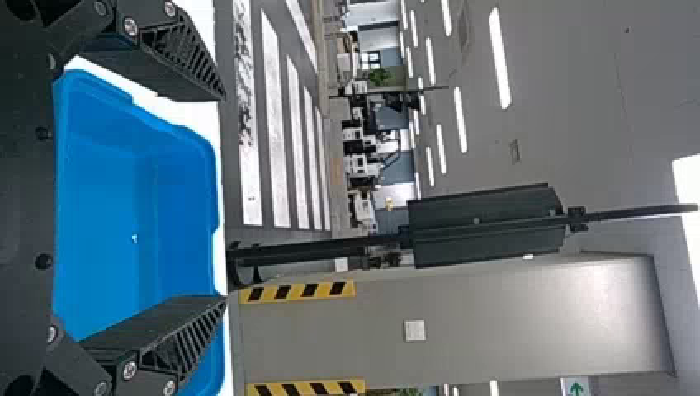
i need the depth for the spot at pixel column 306, row 162
A: 16.8ft B: 10.0ft
Answer: A
Estimate how far from the lens the spot at pixel column 61, row 106 is.
A: 0.2ft B: 0.3ft C: 0.8ft D: 0.5ft
Answer: C
How far does the spot at pixel column 613, row 96 lie from the point of view of this shot?
A: 19.4ft B: 8.2ft C: 12.6ft
Answer: B
distance from camera to the spot at pixel column 476, row 368?
A: 7.5ft B: 5.3ft C: 3.7ft D: 10.6ft
Answer: A
Tell me how far into the scene the spot at pixel column 514, row 172 sits, measured from the camera.
A: 8.2ft B: 14.6ft C: 26.2ft
Answer: B
